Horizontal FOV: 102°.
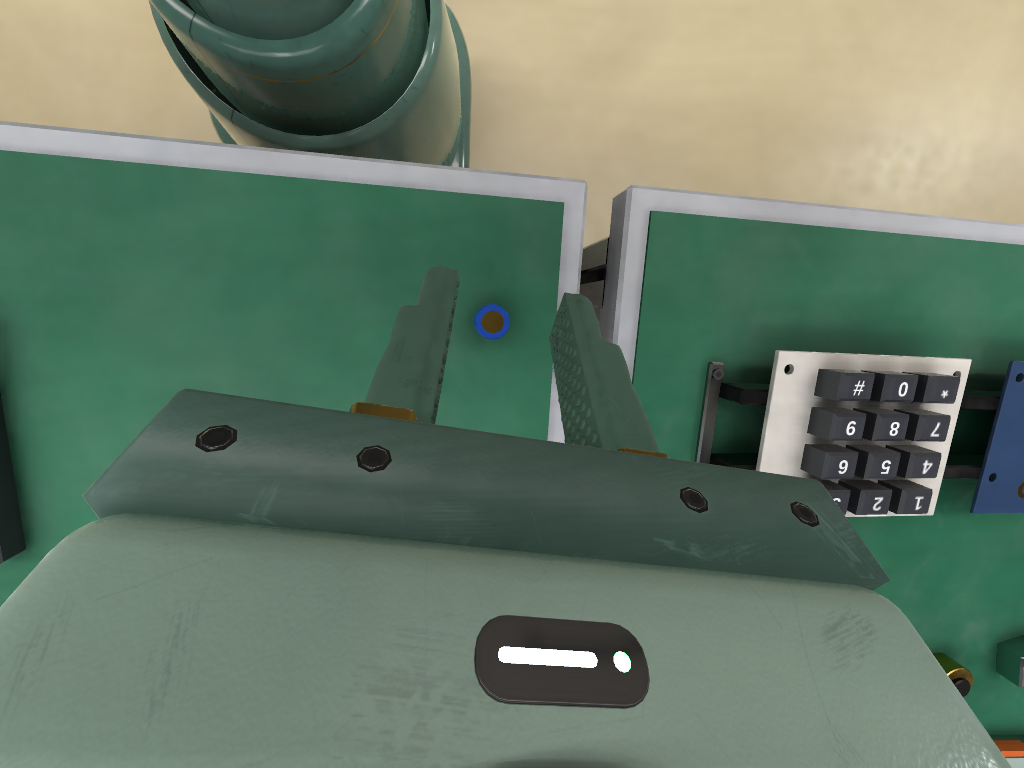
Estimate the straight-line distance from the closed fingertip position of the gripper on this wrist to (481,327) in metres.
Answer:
0.040

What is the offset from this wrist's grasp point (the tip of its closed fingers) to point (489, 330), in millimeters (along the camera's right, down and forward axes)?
(-8, 4, 38)

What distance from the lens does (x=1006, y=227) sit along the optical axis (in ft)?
0.764

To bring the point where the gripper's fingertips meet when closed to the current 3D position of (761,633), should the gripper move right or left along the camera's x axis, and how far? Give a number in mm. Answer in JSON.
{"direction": "right", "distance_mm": 33}

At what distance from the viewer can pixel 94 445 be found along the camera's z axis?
188mm

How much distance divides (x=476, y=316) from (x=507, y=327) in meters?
0.015

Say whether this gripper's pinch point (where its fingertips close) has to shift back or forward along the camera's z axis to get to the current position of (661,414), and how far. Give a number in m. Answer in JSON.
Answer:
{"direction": "forward", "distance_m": 0.073}

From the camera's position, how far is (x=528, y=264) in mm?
199

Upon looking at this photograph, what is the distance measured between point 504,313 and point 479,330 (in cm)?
1.4

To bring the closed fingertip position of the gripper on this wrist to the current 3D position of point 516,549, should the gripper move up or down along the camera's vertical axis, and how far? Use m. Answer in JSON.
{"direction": "down", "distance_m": 0.051}

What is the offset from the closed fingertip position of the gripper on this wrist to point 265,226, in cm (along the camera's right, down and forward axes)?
(-10.6, -4.1, 3.1)

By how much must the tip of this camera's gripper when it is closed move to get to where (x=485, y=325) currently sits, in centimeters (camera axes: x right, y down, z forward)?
(-1.0, 0.2, 3.8)

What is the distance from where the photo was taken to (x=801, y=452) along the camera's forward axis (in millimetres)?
212

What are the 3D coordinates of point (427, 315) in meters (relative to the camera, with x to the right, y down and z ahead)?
(-0.023, -0.019, 0.113)

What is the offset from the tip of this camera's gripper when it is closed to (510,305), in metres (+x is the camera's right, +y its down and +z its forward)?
(0.001, -0.010, 0.052)

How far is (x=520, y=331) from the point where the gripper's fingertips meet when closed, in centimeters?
5.5

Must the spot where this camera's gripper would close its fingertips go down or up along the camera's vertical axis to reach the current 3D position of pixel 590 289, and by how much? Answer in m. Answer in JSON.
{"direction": "up", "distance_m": 0.030}

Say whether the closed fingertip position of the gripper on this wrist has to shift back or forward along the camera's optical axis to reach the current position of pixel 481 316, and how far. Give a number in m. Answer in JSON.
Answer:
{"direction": "forward", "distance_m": 0.038}

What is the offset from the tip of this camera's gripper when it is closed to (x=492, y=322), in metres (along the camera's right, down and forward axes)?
(-0.007, 0.001, 0.038)

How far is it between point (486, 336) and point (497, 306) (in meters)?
0.014
